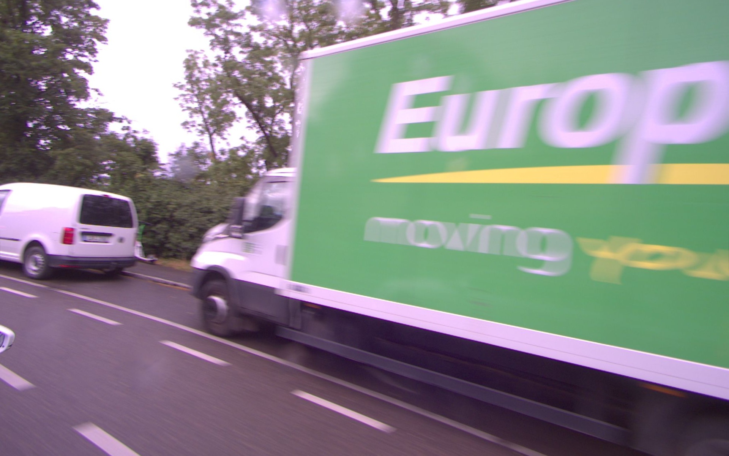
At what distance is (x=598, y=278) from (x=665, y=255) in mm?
383

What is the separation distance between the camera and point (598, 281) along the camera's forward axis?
8.08ft

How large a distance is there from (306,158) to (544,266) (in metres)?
2.46

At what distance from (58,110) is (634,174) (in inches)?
773

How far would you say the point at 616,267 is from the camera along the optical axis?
95.4 inches

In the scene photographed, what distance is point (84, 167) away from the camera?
1272 cm

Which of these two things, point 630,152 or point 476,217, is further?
point 476,217

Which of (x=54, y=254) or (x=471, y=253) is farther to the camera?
(x=54, y=254)

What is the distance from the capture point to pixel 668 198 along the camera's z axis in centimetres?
230

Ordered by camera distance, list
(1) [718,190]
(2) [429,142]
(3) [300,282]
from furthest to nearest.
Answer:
(3) [300,282] > (2) [429,142] > (1) [718,190]

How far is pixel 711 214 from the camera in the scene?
2.19 meters

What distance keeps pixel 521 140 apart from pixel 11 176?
18196 millimetres

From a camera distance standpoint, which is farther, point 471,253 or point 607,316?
point 471,253

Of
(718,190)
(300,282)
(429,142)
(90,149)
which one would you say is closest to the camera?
(718,190)

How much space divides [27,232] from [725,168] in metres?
9.84

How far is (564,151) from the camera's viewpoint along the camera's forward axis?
2.62 meters

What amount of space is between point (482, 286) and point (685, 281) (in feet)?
3.91

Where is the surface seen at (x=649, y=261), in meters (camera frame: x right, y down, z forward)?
(1.77, 0.14, 2.33)

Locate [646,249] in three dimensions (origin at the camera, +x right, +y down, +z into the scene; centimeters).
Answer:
(176, 7, 235)

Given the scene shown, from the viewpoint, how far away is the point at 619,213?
7.98ft

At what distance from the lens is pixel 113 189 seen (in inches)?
481

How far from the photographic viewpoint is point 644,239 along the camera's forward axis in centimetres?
235

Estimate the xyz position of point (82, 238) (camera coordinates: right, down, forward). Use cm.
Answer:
(-549, 0, 725)
